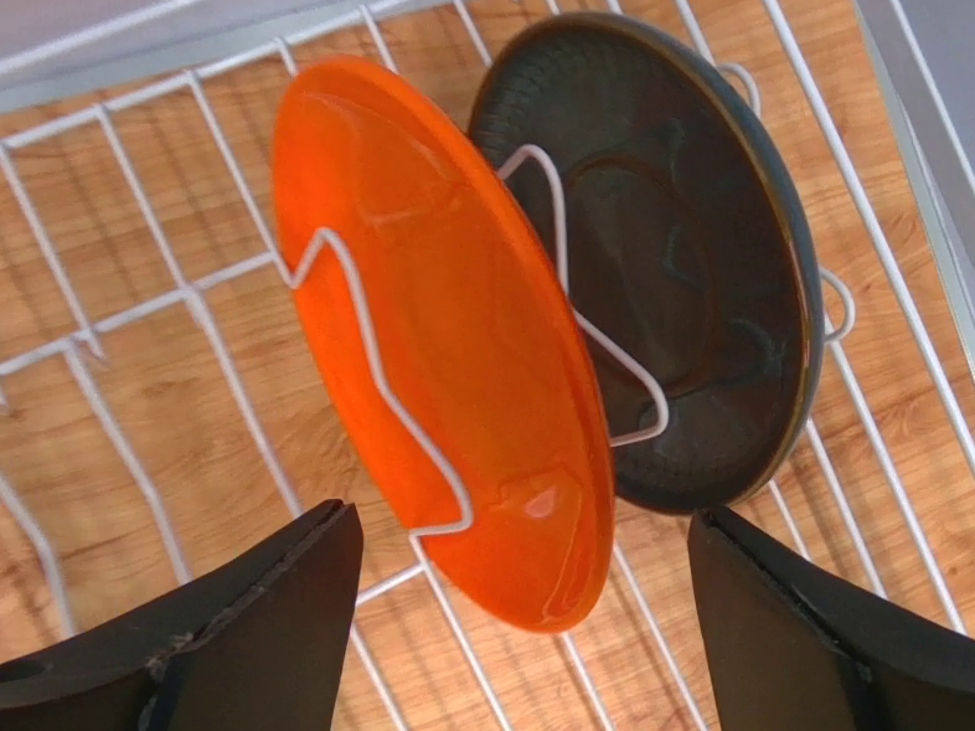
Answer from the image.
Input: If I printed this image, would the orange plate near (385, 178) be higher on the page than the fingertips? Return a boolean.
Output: true
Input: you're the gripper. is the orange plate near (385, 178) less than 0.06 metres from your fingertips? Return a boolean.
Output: false
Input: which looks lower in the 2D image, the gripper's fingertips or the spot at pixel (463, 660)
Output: the spot at pixel (463, 660)
